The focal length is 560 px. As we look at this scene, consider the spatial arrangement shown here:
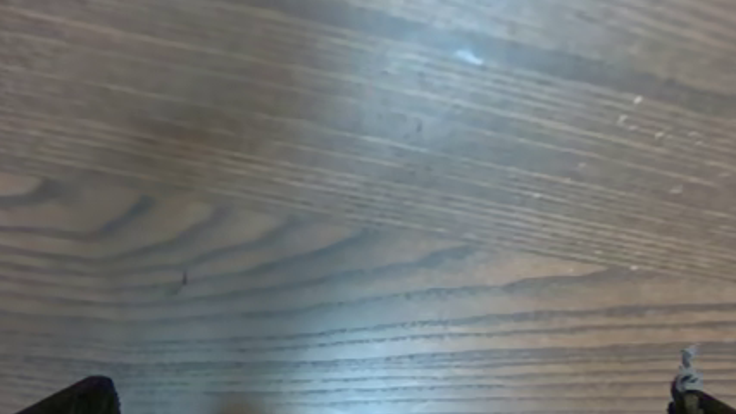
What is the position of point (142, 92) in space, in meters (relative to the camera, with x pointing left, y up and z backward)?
(0.090, 0.046, -0.229)

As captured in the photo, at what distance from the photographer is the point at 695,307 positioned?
272 millimetres

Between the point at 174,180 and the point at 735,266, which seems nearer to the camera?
the point at 174,180

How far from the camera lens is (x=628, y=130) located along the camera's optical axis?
0.811 ft

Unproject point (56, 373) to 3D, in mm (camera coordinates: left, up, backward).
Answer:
(138, -74, -255)

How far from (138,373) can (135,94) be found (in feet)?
0.408

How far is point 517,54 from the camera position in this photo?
0.236m

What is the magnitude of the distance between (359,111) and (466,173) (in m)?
0.054

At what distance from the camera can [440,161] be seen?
0.802 feet

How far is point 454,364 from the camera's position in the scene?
26.9 cm

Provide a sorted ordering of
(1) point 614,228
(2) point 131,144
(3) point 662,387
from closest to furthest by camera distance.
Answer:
1. (2) point 131,144
2. (1) point 614,228
3. (3) point 662,387

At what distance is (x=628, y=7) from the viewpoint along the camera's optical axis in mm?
234

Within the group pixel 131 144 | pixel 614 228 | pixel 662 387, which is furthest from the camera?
pixel 662 387

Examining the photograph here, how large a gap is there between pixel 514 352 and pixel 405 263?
73 millimetres

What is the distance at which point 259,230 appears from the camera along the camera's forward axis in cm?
24.6

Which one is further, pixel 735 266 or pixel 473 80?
pixel 735 266

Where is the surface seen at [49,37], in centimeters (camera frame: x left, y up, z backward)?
(12.2, 6.5, -22.2)

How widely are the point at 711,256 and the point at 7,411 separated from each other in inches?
13.30

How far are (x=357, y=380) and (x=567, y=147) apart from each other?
0.479ft

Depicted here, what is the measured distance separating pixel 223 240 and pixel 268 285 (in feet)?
0.092

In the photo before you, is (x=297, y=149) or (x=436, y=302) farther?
(x=436, y=302)

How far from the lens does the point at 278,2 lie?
225mm

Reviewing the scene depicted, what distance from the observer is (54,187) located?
23.6 cm
